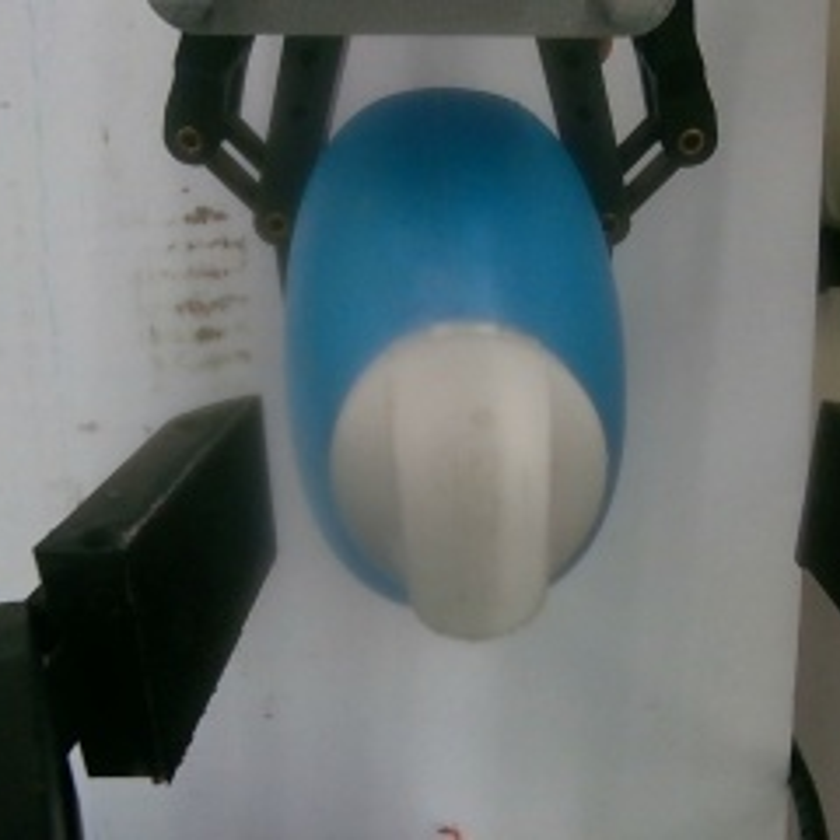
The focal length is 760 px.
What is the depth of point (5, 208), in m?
0.288
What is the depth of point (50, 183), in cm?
28.8
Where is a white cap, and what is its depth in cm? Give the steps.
Pixel: (470, 439)
Edges: (369, 369), (564, 564)
Size in pixels = √((564 - 369)² + (564 - 369)²) = 276 px
Actual size ≈ 3.3 cm
Depth = focal length × actual size / size in pixels = 760 × 3.3 / 276 = 9.1 cm
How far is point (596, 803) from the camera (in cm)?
32.3
